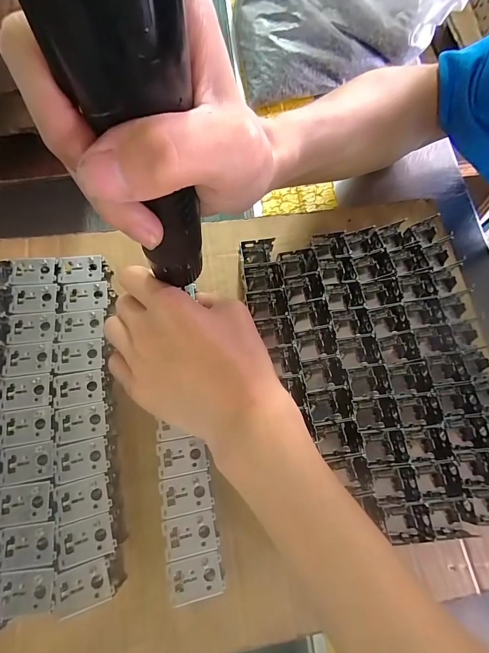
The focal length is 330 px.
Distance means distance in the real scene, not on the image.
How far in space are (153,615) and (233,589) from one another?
5.3 cm

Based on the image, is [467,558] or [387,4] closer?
[467,558]

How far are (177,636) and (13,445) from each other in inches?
6.26

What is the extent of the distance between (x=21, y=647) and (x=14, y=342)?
0.610ft

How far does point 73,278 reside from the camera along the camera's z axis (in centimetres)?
25.2

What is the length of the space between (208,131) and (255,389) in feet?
0.422

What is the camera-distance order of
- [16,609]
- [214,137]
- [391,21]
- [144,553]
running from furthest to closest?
[391,21]
[144,553]
[16,609]
[214,137]

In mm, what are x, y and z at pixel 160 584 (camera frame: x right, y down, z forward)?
(-56, 171, 221)

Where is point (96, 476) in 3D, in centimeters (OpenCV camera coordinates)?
(-9.4, 9.4, 21.0)

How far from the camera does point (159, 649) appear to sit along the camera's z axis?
20.6cm

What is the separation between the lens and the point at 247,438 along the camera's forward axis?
180 millimetres

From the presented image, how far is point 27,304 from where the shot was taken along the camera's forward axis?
0.798 feet

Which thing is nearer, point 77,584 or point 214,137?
point 214,137

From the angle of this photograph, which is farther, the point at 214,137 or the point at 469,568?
the point at 469,568

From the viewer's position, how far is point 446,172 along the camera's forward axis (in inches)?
14.08

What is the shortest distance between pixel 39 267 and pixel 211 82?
20.2cm

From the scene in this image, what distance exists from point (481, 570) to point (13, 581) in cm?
30.1

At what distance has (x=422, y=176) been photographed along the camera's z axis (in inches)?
13.96

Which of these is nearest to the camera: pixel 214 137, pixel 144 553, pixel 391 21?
pixel 214 137

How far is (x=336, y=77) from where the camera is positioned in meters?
0.372

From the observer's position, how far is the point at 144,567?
0.222m

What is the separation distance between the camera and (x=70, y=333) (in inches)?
9.42

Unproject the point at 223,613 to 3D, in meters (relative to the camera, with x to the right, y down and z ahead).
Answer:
(-0.014, 0.187, 0.217)
